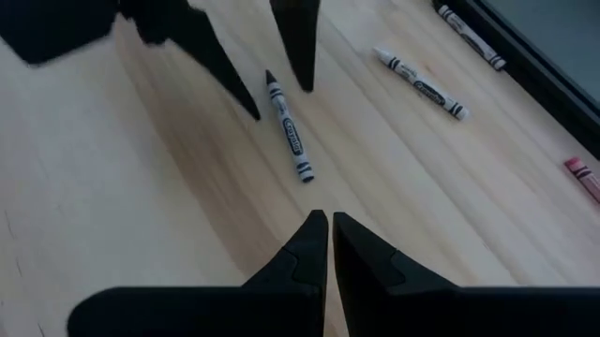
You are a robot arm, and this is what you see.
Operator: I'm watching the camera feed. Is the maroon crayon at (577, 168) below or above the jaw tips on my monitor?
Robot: above
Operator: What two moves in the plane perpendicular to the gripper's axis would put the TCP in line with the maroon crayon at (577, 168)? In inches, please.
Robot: right: 7.7 in, down: 0.9 in
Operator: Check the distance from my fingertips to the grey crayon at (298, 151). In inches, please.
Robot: about 4.0 in
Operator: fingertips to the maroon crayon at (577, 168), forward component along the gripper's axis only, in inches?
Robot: about 4.7 in
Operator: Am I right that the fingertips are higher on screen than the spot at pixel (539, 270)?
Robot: yes
